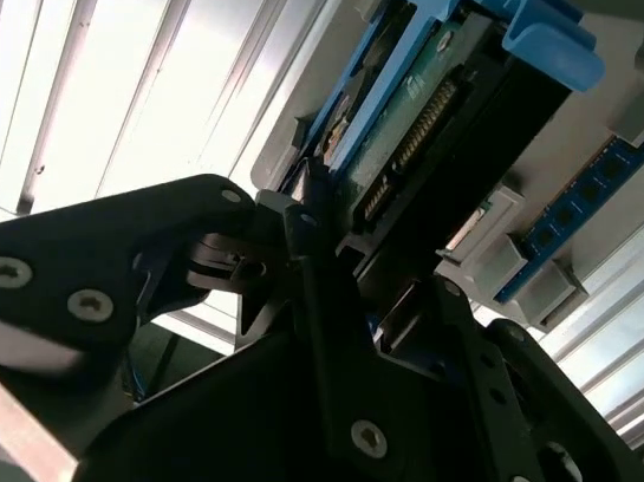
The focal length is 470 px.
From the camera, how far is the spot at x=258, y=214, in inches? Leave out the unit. 4.4
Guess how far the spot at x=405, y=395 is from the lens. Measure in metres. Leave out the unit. 0.085
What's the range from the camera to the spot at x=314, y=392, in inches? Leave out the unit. 2.8
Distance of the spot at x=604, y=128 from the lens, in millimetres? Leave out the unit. 242
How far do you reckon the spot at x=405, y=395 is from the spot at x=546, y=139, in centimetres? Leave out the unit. 20.8
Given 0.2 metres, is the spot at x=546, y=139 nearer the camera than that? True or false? false
